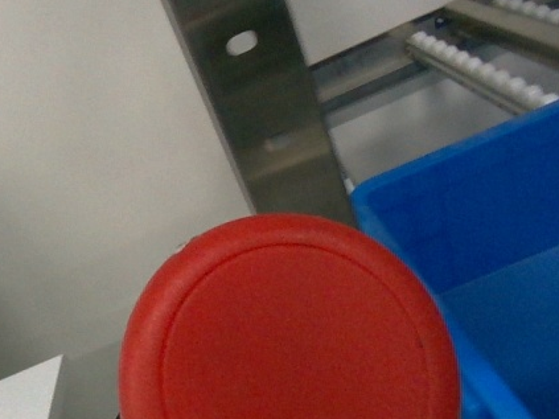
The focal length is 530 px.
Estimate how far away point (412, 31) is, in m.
1.04
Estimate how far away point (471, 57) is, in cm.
86.9
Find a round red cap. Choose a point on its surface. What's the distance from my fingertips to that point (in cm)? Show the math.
Where the fingertips would meet: at (246, 355), depth ≈ 10.0 cm
Round red cap: at (291, 383), depth ≈ 6.2 cm
Forward = object depth − fingertip depth = 6.2 − 10.0 = -3.8 cm
Right of the fingertips ≈ 0.2 cm
Down from the fingertips ≈ -0.5 cm
Total distance = √(forward² + right² + down²) = √((-3.8)² + 0.2² + (-0.5)²) = 3.8 cm
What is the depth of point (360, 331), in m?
0.06
